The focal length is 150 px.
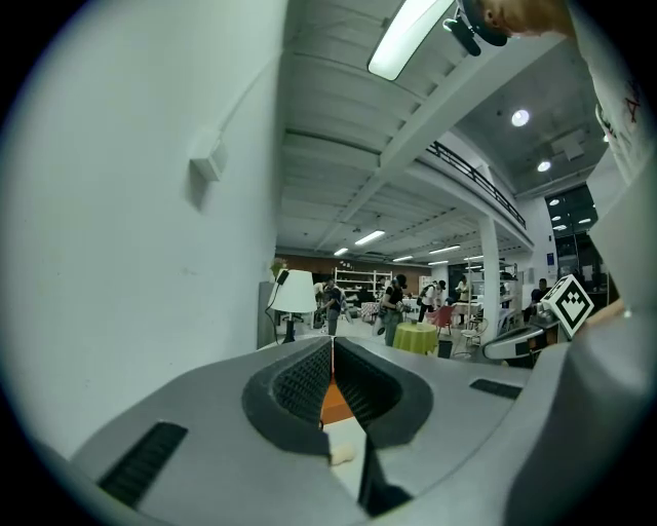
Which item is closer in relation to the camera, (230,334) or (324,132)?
(230,334)

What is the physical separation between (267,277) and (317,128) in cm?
161.8

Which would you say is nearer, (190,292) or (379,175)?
(190,292)

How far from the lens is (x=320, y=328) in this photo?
13.291 feet

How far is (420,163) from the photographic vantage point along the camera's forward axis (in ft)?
5.445

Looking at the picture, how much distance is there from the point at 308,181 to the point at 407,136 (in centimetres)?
156.9

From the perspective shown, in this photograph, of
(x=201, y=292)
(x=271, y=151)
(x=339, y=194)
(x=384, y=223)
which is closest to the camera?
(x=201, y=292)

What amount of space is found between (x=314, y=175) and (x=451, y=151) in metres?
2.837

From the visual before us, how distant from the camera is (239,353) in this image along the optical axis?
2.116ft

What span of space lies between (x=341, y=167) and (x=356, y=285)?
3.698 meters

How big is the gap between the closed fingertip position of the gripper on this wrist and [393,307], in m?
2.821

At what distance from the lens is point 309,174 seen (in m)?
2.124

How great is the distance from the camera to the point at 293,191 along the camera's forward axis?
2555 mm

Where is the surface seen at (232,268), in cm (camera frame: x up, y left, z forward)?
(-3.3, 39.9, 56.4)

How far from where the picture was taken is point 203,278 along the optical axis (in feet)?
1.138

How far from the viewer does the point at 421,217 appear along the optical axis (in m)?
3.127

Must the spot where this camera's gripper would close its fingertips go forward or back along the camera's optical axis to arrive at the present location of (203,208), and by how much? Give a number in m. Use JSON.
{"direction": "forward", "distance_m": 0.201}

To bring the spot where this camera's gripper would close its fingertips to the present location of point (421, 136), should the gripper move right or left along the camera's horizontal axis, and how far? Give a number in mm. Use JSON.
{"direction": "right", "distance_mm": 808}

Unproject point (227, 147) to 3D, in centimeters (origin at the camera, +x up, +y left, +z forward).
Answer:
(33.6, 30.8, 34.7)

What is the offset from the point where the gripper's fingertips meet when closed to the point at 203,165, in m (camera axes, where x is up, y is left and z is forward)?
(0.252, 0.276, 0.130)

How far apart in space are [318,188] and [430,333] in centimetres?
281.7

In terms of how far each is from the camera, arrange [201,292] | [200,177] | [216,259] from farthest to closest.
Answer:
[216,259] → [201,292] → [200,177]

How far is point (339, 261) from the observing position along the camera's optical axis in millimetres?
5145

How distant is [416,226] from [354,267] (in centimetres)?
224.6

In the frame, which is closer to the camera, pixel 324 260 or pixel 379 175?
pixel 379 175

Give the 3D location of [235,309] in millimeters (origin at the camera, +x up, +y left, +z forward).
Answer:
(-222, 430, 616)

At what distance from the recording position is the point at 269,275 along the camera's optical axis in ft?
4.903
